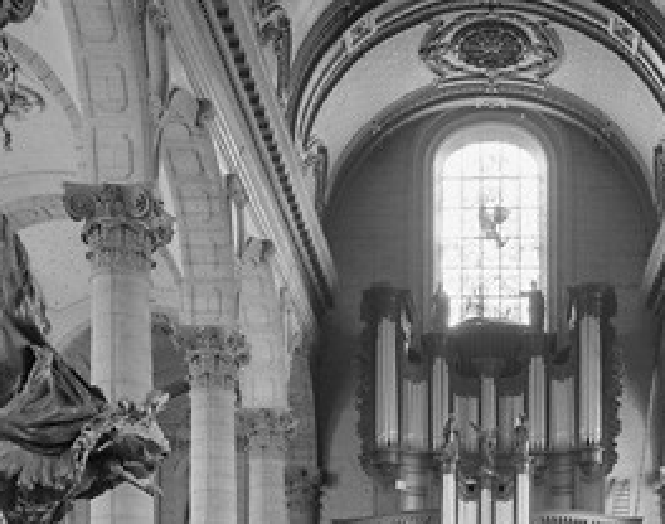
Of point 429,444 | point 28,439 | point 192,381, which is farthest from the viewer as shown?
point 429,444

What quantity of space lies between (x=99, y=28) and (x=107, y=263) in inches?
101

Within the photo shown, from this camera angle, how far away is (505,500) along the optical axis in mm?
37070

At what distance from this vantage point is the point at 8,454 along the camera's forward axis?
13372 millimetres

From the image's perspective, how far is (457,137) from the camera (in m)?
44.1

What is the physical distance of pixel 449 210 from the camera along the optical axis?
43947 millimetres

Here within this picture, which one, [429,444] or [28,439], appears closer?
[28,439]

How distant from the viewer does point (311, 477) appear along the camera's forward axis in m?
41.5

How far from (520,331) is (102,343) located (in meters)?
21.7

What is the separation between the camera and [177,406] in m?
43.1

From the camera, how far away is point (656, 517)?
4250 cm

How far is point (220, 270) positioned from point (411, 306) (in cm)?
1497

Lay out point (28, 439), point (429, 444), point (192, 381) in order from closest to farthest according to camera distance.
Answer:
point (28, 439), point (192, 381), point (429, 444)

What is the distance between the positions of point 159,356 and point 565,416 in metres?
9.28

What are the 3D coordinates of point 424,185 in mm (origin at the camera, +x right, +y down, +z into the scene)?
(2179, -1811, 43792)

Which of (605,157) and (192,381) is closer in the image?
(192,381)

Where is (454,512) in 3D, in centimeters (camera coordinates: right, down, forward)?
(245, 504, 3685)

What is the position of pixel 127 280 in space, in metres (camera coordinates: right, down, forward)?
(-2.28, 0.22, 20.86)

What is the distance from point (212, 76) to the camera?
25214 mm

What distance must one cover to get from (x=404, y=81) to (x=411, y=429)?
7.94m

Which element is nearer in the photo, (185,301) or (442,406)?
(185,301)

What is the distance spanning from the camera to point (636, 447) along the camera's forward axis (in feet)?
138

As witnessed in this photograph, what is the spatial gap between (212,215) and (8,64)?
11.8 m
